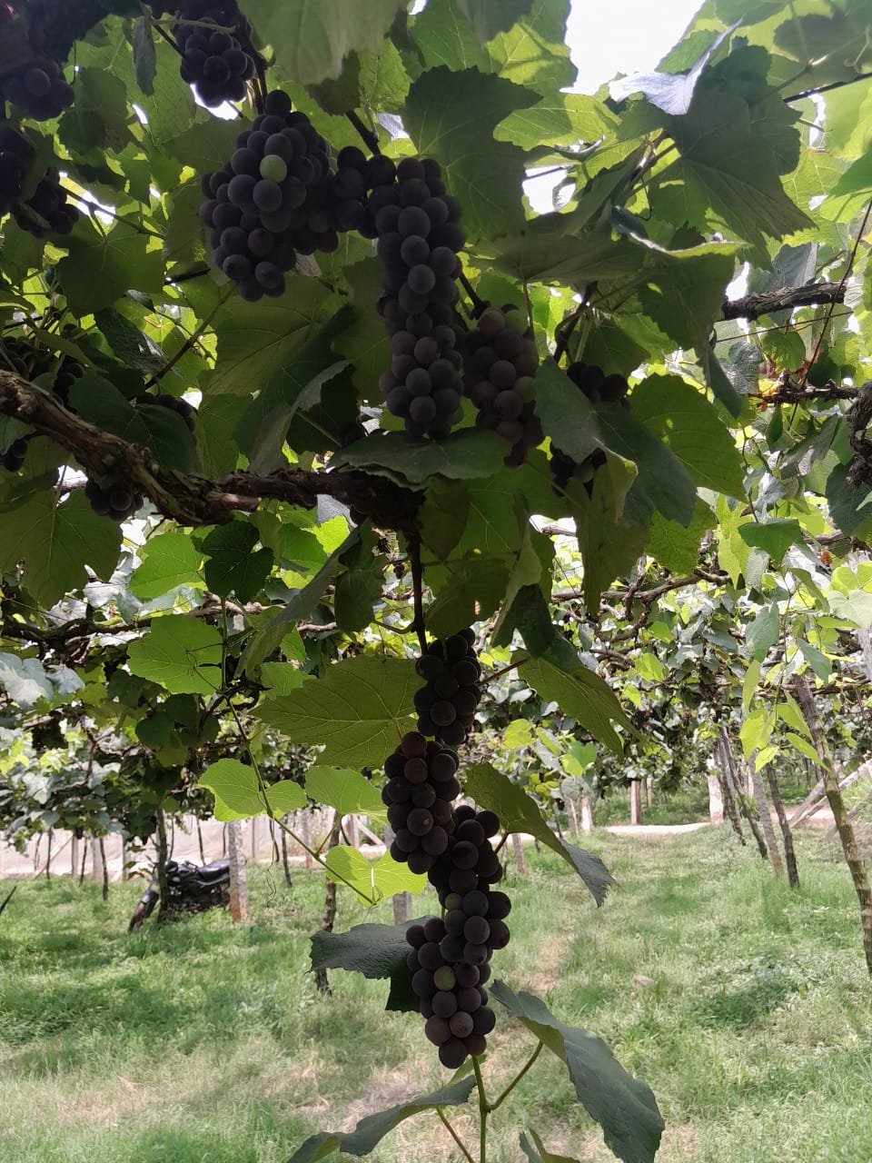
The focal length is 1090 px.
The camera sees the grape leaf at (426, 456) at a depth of 71.4 cm.
